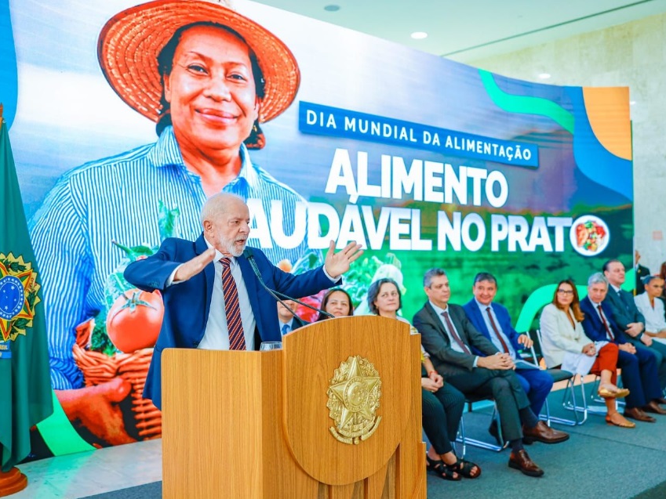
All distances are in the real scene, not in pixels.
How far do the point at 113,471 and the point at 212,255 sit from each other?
7.35 ft

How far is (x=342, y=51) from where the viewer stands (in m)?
5.74

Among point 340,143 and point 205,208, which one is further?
point 340,143

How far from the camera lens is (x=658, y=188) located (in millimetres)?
10518

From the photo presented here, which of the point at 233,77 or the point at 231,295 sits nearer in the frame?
the point at 231,295

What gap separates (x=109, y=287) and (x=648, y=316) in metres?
4.82

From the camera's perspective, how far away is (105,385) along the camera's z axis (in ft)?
14.4

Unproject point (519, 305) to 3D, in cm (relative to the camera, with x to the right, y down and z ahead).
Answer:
(189, 57, 705)

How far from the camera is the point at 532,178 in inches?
286

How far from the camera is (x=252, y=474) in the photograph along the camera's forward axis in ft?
5.50

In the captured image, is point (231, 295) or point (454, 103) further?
point (454, 103)

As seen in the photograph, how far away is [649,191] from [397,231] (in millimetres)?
6268

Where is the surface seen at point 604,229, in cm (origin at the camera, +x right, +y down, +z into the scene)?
(301, -22, 773)

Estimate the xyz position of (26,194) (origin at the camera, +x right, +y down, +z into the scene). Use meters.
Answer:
(-1.85, -0.33, 4.09)

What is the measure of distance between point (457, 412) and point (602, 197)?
4652mm

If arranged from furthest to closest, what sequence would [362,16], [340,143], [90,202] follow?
[362,16] → [340,143] → [90,202]

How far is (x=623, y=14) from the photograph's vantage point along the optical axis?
10.2m

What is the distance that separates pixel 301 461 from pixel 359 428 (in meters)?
0.21

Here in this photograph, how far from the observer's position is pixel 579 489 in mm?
3620

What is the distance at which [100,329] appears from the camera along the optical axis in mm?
4396

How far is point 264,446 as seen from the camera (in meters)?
1.67

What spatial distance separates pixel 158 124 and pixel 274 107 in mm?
964

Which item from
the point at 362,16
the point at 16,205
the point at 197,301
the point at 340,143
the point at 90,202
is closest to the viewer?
the point at 197,301
